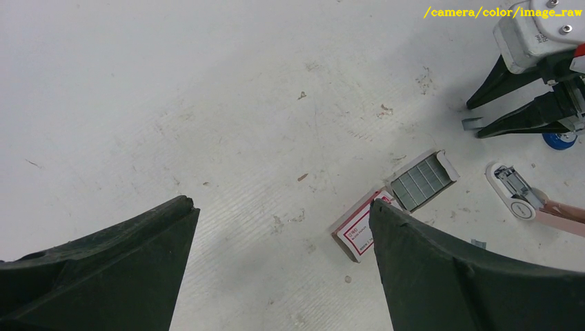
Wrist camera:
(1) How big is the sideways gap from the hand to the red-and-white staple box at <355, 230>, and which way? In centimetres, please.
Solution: 6.5 centimeters to the right
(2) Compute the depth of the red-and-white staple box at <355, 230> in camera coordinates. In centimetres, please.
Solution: ~28.1 centimeters
